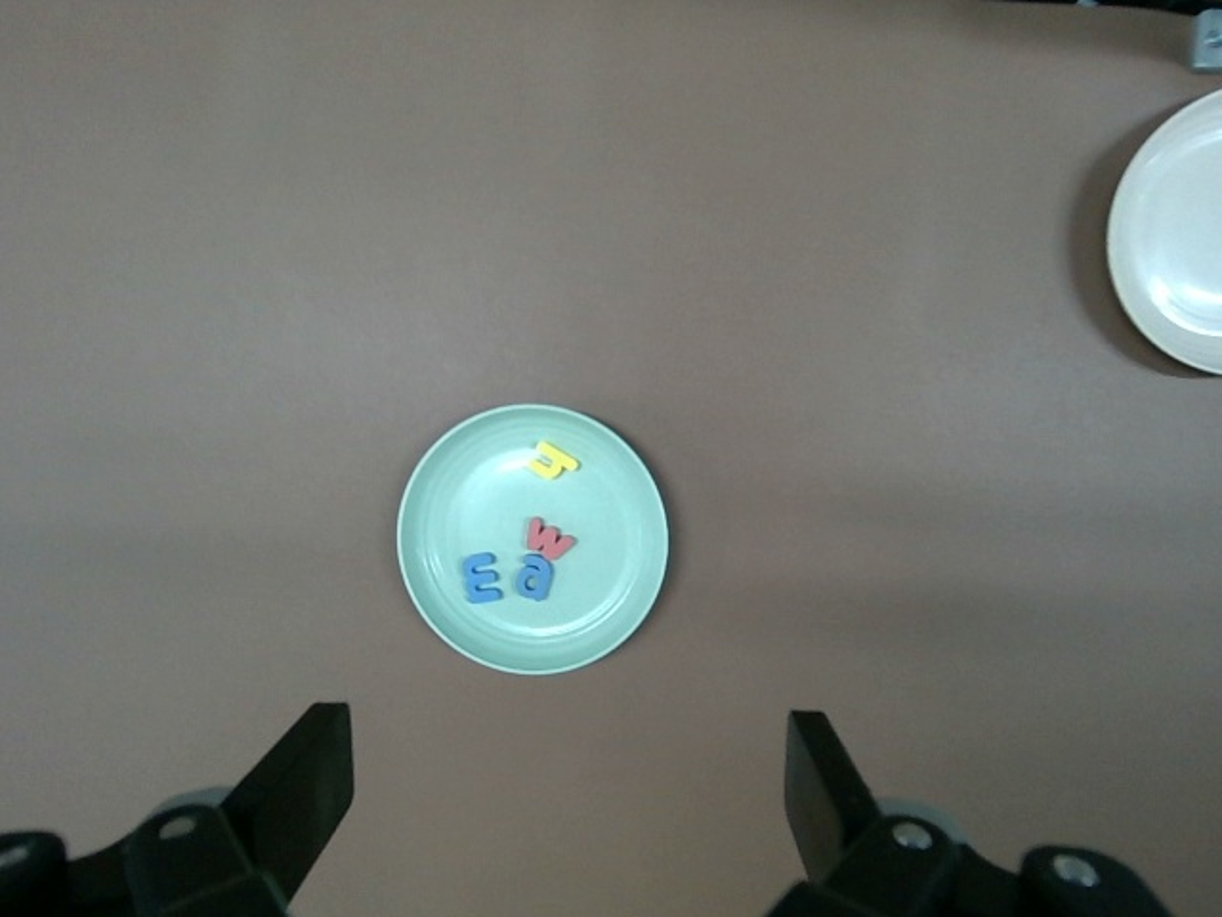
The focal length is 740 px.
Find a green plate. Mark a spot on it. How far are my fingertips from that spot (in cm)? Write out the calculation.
Where the fingertips would meet: pixel (570, 746), depth ≈ 16.4 cm
Green plate: pixel (554, 602), depth ≈ 56.4 cm
Forward = object depth - fingertip depth = 56.4 - 16.4 = 40.0 cm
Right of the fingertips ≈ -3.7 cm
Down from the fingertips ≈ 4.1 cm
Distance = √(forward² + right² + down²) = √(40.0² + (-3.7)² + 4.1²) = 40.4 cm
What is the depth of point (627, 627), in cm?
54.3
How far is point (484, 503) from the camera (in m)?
0.563
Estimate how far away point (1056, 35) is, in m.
0.529
